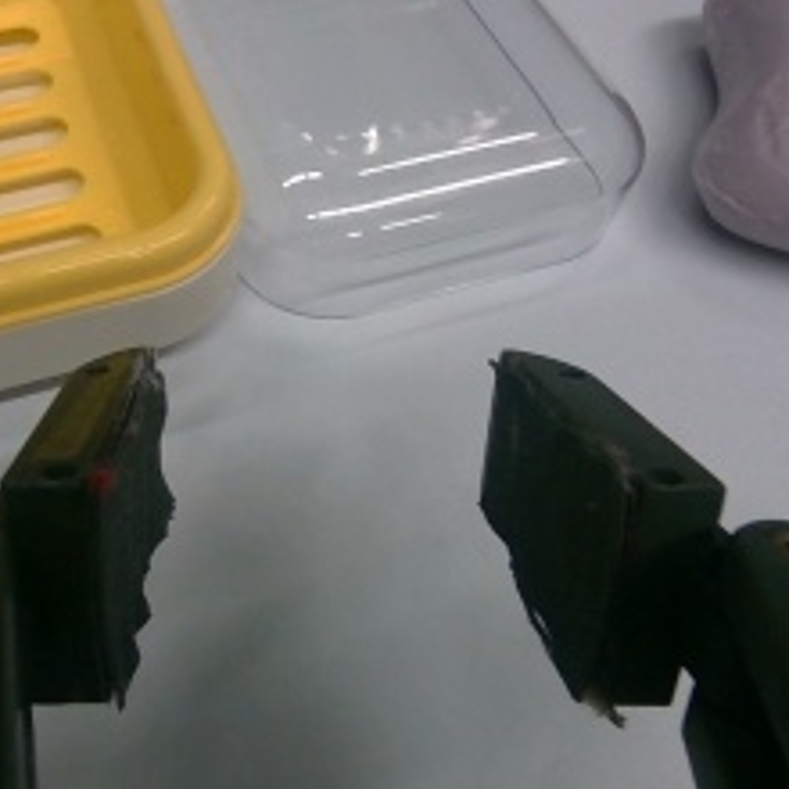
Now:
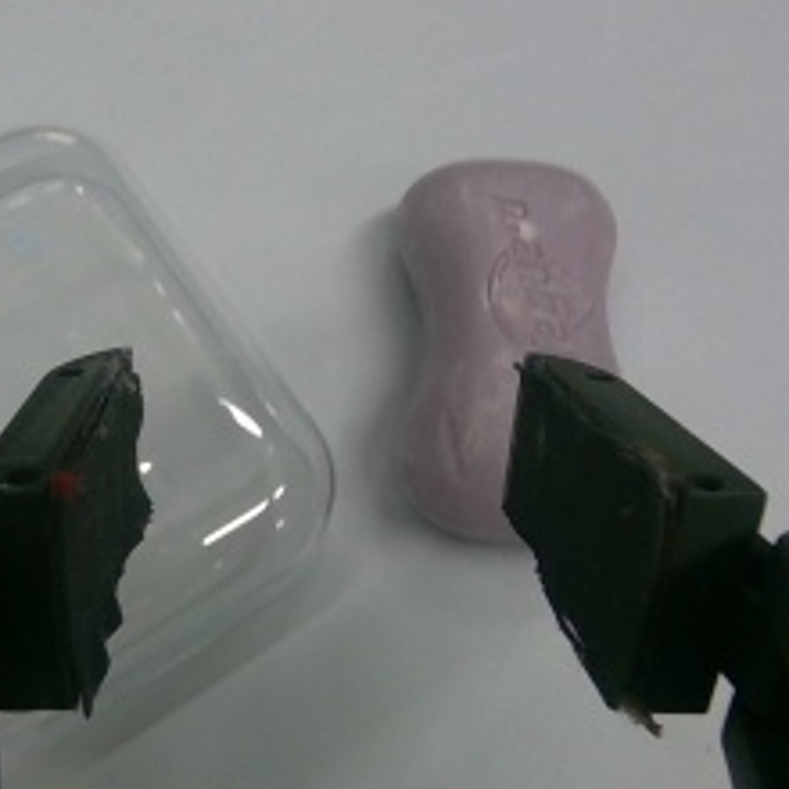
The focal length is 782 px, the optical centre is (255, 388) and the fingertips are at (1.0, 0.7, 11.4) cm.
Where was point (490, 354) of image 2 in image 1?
out of view
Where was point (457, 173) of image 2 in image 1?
out of view
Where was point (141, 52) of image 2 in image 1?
out of view
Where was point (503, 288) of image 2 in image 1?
out of view
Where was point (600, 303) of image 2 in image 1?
out of view
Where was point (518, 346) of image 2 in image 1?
out of view
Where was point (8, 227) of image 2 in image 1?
out of view
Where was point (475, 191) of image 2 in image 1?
out of view
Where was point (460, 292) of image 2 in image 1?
[782, 26]
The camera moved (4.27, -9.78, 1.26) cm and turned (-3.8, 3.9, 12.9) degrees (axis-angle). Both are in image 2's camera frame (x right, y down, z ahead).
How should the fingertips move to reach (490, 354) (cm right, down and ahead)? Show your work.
Same point in image 1: out of view, so can't triangulate
Estimated depth ≈ 15.6 cm
Right of the camera = (x - centre x) * depth / focal length = (490 - 255) * 15.6 / 782 = 4.7 cm
Down from the camera = (y - centre y) * depth / focal length = (354 - 388) * 15.6 / 782 = -0.7 cm
From the fingertips = (right, down, depth) - fingertips = (4.7, -0.7, 15.6) - (1.0, 0.7, 11.4) = (3.7, -1.4, 4.2) cm
Is that point where the fingertips would close? no
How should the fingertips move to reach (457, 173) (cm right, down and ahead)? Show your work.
Same point in image 1: out of view, so can't triangulate
Estimated depth ≈ 18.0 cm
Right of the camera = (x - centre x) * depth / focal length = (457 - 255) * 18.0 / 782 = 4.6 cm
Down from the camera = (y - centre y) * depth / focal length = (173 - 388) * 18.0 / 782 = -4.9 cm
From the fingertips = (right, down, depth) - fingertips = (4.6, -4.9, 18.0) - (1.0, 0.7, 11.4) = (3.6, -5.6, 6.6) cm
Is that point where the fingertips would close? no
